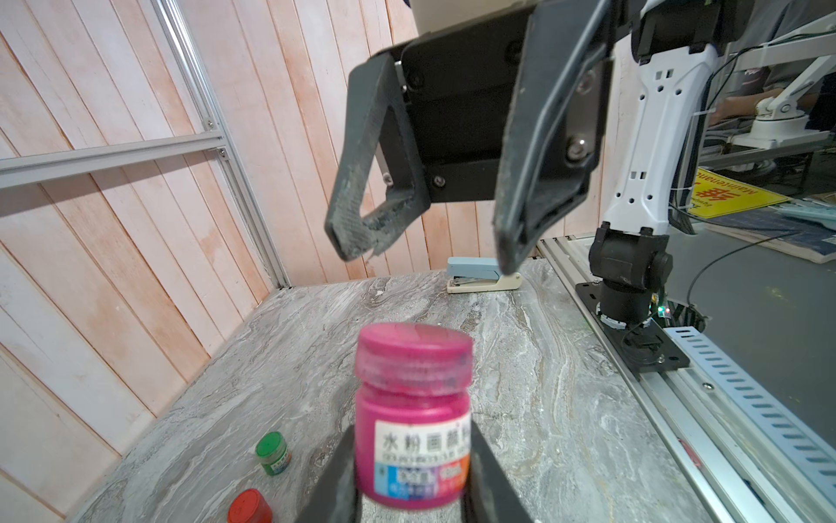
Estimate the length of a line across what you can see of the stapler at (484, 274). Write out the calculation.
True size ≈ 6.5 cm
Edge pixels: (484, 257), (484, 291)
Apparent size = 291 - 257 = 34 px
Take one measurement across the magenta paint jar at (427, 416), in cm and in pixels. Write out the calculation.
True size ≈ 2.8 cm
Edge pixels: (356, 414), (469, 418)
Apparent size = √((469 - 356)² + (418 - 414)²) = 113 px
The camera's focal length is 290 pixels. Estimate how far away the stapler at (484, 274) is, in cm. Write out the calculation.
Distance = focal length · true size / apparent size = 290 · 6.5 / 34 = 55.4 cm
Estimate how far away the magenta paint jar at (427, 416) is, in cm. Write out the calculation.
Distance = focal length · true size / apparent size = 290 · 2.8 / 113 = 7.2 cm
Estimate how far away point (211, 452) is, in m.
0.405
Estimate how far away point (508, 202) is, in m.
0.075
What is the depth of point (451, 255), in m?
0.757
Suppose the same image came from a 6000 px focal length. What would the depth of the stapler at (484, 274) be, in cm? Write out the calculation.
Distance = focal length · true size / apparent size = 6000 · 6.5 / 34 = 1147.1 cm
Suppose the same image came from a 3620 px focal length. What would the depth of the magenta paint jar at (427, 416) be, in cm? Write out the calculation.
Distance = focal length · true size / apparent size = 3620 · 2.8 / 113 = 89.7 cm
